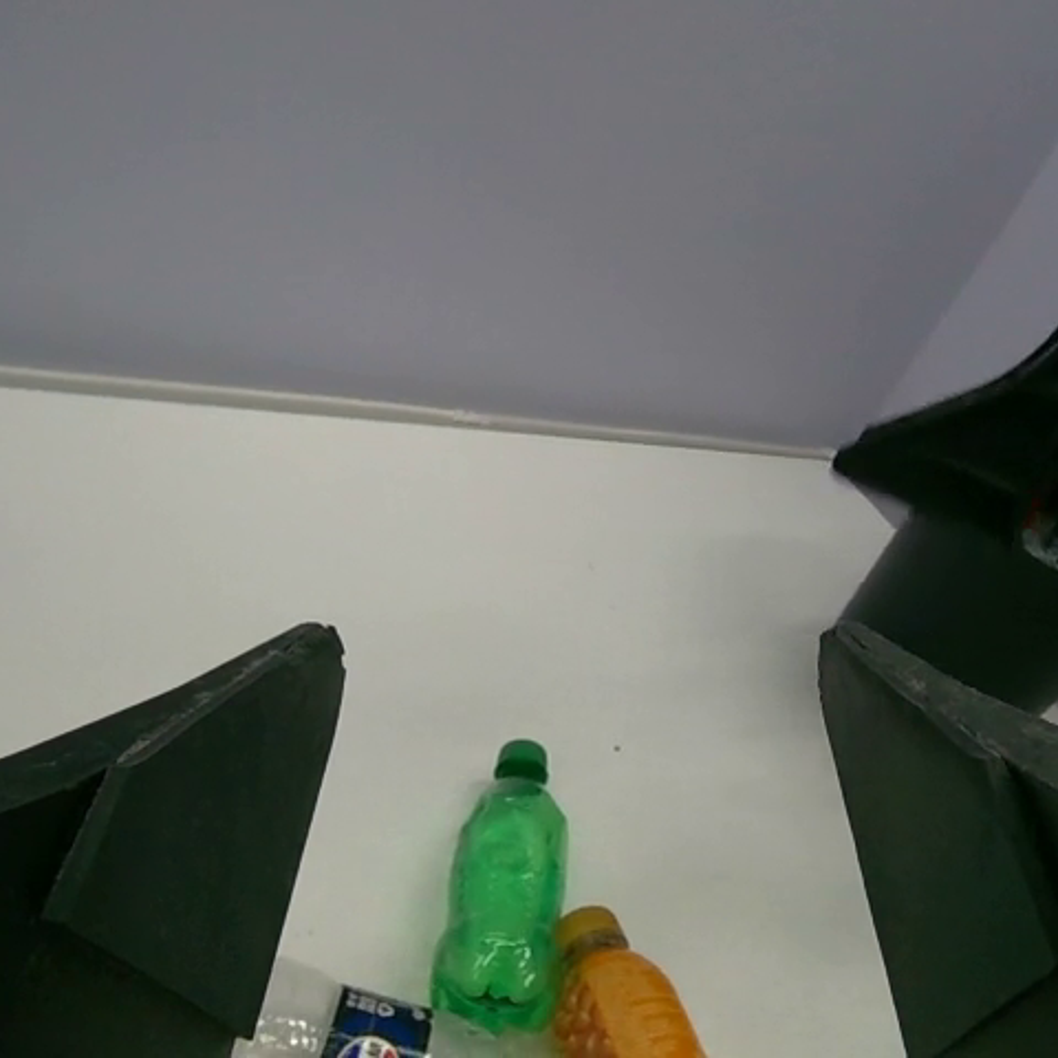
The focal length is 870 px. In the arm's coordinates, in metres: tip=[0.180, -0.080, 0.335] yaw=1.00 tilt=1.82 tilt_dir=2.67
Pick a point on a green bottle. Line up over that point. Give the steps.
Green bottle: pixel (499, 893)
Going straight down, the gripper lands: below the image
Gap right in the image ~ 0.058 m
Gap up in the image ~ 0.134 m
Image right, in the arm's axes = (cos(yaw), sin(yaw)) = (cos(1.00), sin(1.00)) = (0.540, 0.841)
Image up, in the arm's axes = (-sin(yaw), cos(yaw)) = (-0.841, 0.540)
Move = gap right * image right + gap up * image up = 0.058 * (0.540, 0.841) + 0.134 * (-0.841, 0.540) = (-0.081, 0.121) m
Goal = tip + move = (0.180, -0.080) + (-0.081, 0.121) = (0.099, 0.041) m
Length of the move = sqrt((-0.081)**2 + 0.121**2) = 0.146 m
Lined up before the move (within 0.02 m)? 0.146 >= 0.02, so no
